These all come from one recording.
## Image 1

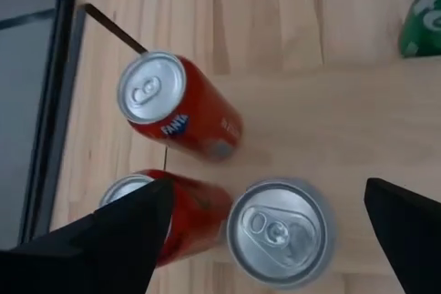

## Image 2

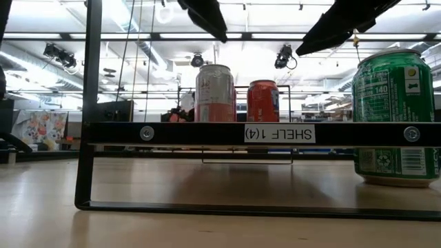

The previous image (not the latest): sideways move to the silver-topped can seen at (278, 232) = 0.6 centimetres right
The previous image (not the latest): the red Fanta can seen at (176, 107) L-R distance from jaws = 5.4 centimetres left
